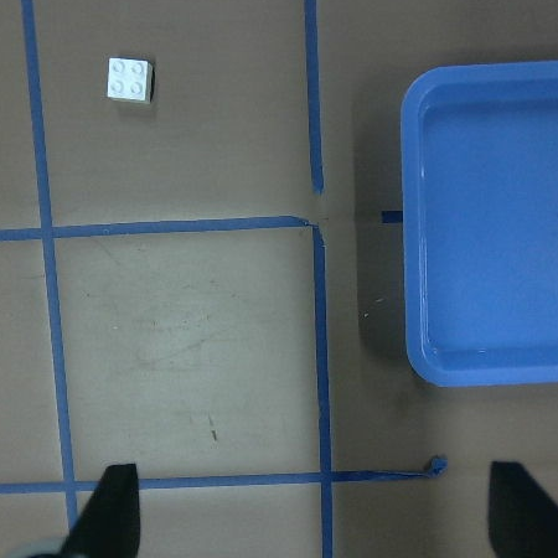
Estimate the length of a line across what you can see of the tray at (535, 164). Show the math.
True span ≈ 26.2 cm
Edges: (533, 63), (538, 381)
Span in pixels = sqrt((538 - 533)^2 + (381 - 63)^2) = 318 px
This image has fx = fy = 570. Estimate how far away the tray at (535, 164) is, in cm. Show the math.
Distance from the camera = focal length * true span / span in pixels = 570 * 26.2 / 318 = 47.0 cm
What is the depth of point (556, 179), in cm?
49.9
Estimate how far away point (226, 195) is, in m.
0.507
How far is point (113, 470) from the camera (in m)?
0.138
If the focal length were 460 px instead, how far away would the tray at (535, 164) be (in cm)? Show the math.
Distance from the camera = focal length * true span / span in pixels = 460 * 26.2 / 318 = 37.9 cm
